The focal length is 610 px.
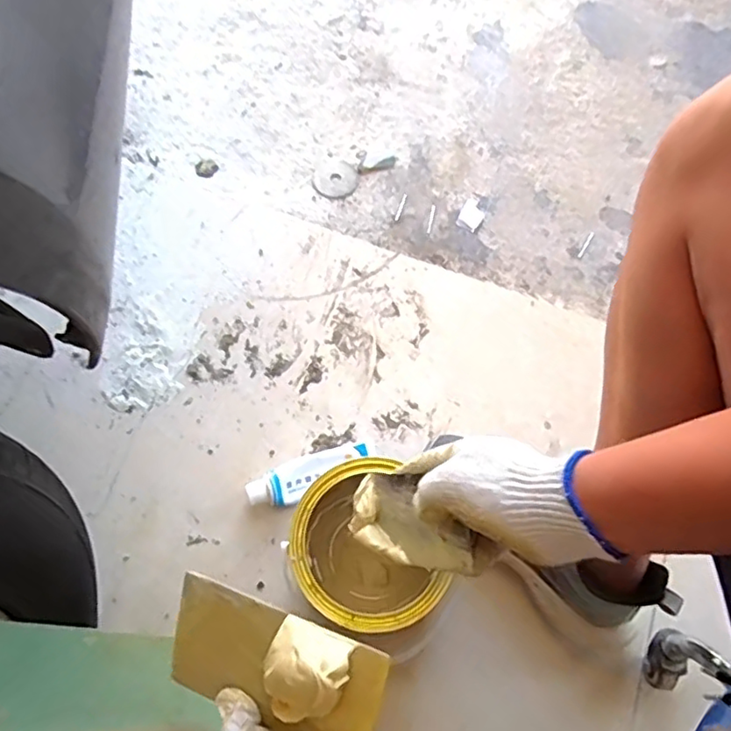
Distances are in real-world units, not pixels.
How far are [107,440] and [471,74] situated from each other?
77.0cm

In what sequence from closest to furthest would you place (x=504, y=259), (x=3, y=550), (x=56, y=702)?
1. (x=3, y=550)
2. (x=56, y=702)
3. (x=504, y=259)

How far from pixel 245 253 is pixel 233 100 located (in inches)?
11.07

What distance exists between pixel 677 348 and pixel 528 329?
418 millimetres

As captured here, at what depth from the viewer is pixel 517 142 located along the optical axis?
36.55 inches

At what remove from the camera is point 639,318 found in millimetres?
428

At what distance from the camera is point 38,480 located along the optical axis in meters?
0.439

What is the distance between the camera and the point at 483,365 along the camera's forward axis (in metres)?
0.798

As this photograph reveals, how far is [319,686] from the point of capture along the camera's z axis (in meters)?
0.385

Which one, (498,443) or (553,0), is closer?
(498,443)

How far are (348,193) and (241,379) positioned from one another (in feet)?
1.052

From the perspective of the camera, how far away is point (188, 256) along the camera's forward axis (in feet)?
2.789

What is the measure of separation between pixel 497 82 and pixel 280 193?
0.389m

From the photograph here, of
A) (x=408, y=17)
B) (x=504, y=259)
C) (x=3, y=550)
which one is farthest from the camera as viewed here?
(x=408, y=17)

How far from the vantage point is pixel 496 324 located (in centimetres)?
82.0

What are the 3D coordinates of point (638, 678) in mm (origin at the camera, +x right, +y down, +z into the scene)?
(288, 331, 647)

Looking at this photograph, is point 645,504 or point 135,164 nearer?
point 645,504

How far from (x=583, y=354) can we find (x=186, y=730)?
61.1 centimetres

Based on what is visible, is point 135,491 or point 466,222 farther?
point 466,222

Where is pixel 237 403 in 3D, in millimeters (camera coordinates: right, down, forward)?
(-161, 48, 770)

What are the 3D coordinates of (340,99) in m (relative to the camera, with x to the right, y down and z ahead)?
(-0.039, -0.417, 0.959)

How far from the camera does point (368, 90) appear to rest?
3.162ft

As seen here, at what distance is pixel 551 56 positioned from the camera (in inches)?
38.99
